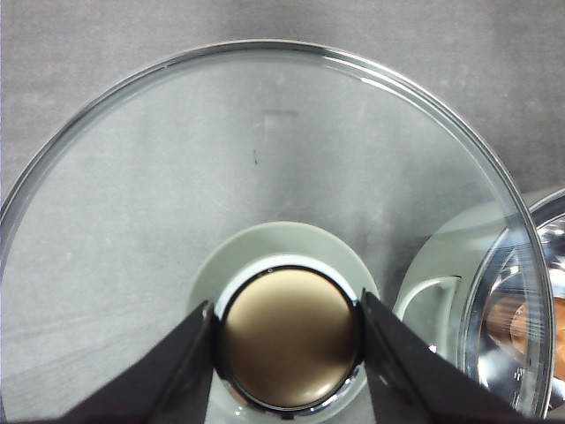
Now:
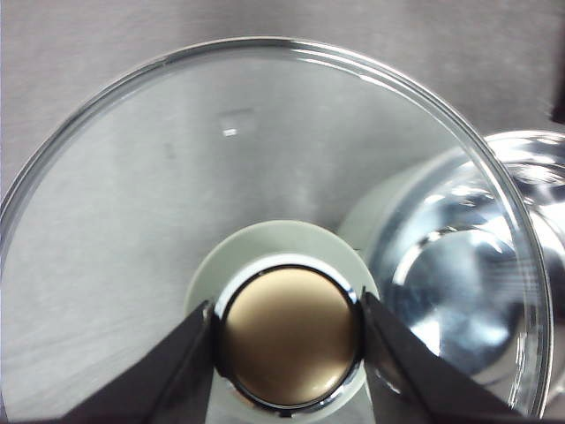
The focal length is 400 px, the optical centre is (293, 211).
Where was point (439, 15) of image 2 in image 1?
[525, 52]
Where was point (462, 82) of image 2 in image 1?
[544, 120]
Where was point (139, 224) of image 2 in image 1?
[215, 227]
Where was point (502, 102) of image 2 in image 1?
out of view
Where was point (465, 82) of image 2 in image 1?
[547, 121]
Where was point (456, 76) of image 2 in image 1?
[539, 114]
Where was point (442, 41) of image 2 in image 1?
[527, 78]
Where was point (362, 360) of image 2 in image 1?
on the gripper
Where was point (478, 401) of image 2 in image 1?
on the gripper
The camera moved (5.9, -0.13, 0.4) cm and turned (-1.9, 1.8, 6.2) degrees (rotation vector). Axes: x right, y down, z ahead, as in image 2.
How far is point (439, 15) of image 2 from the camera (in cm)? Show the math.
In image 1: (525, 52)
Lens distortion: small
Without the rotation = (525, 52) rotated by (1.9, -1.8, -6.2) degrees = (493, 16)
Disparity in x = 493 - 439 = 54 px
Pixels from centre = 493 - 293 = 200 px
Depth = (focal length × move right - pixels from centre × move ahead) / disparity = (400 × 5.9 - 200 × 0.4) / 54 = (2360 - 80) / 54 = 2280 / 54 = 42.2 cm
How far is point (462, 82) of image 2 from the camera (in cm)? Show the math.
In image 1: (544, 120)
Lens distortion: small
Without the rotation = (544, 120) rotated by (1.9, -1.8, -6.2) degrees = (517, 82)
Disparity in x = 517 - 462 = 55 px
Pixels from centre = 517 - 293 = 224 px
Depth = (focal length × move right - pixels from centre × move ahead) / disparity = (400 × 5.9 - 224 × 0.4) / 55 = (2360 - 89.6) / 55 = 2270.4 / 55 = 41.3 cm
